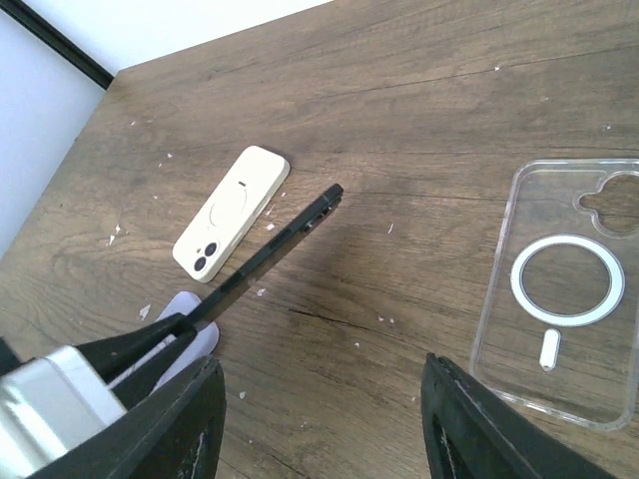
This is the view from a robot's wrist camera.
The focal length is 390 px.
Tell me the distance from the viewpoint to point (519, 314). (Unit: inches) 9.0 inches
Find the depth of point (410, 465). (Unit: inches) 8.9 inches
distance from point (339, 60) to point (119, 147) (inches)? 16.8 inches
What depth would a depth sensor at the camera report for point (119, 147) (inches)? 26.0 inches
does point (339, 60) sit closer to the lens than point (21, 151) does yes
